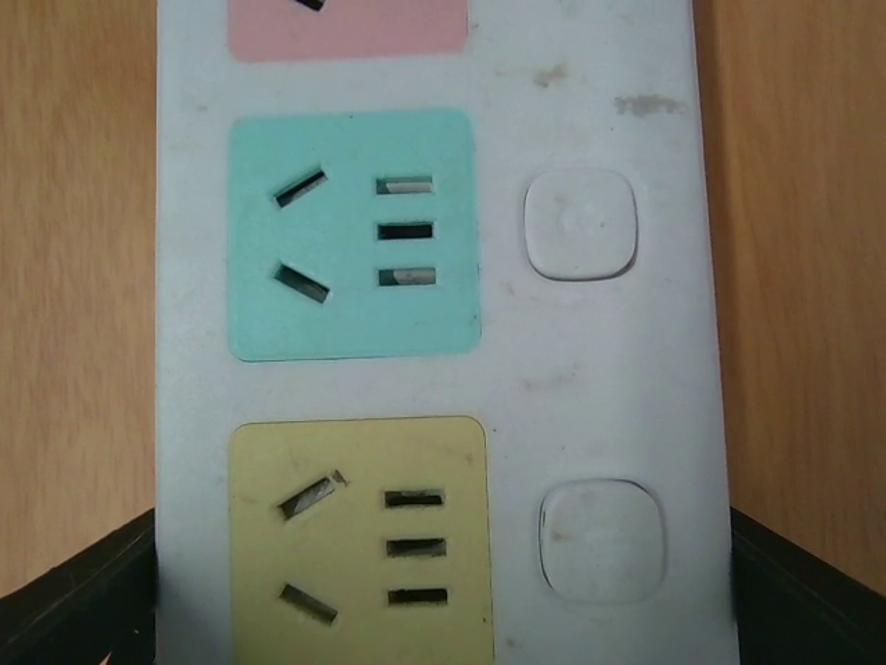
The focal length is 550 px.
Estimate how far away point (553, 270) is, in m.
0.072
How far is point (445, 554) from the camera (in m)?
0.070
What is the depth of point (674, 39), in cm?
7.5
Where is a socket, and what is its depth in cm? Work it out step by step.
Location: (362, 516)
Edge pixels: (232, 544), (488, 540)
Span in the image = √((488 - 232)² + (544 - 540)²) = 256 px
Real span ≈ 3.3 cm
Depth = focal length × real span / span in the image = 550 × 3.3 / 256 = 7.1 cm
